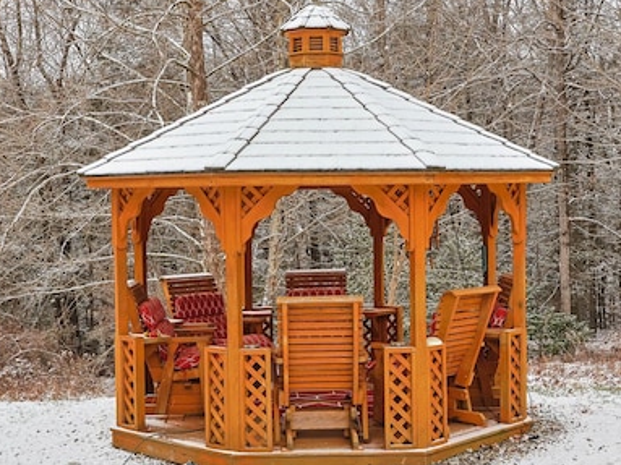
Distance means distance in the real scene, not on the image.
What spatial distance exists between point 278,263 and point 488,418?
685 cm

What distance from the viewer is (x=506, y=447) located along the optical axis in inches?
317

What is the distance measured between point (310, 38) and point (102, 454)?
13.7 feet

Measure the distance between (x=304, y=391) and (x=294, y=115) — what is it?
2.23m

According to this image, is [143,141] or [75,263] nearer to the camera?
[143,141]

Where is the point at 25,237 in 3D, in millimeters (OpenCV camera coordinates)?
(-4513, 78, 15394)

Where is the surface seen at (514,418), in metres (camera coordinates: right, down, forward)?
(1.79, 1.63, 8.49)

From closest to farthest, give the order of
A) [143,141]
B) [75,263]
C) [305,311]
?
[305,311]
[143,141]
[75,263]

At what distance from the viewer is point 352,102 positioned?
826 cm

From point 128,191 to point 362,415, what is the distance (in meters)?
2.75

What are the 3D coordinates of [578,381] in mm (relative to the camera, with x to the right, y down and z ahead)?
(3395, 1893, 12287)

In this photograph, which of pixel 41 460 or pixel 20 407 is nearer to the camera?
pixel 41 460

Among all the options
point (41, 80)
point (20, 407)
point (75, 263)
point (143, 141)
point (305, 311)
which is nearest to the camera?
point (305, 311)

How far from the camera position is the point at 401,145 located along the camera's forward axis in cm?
754

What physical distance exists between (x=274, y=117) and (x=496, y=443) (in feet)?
10.8

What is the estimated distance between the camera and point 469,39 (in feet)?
59.2

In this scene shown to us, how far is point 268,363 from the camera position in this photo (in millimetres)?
7397

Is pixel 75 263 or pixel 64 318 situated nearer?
pixel 75 263

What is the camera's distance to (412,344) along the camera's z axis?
7568 millimetres

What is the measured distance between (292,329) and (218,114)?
2.25m

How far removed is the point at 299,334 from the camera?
7.32m

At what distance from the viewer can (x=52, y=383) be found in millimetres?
15794

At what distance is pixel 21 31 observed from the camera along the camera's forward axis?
18155 mm
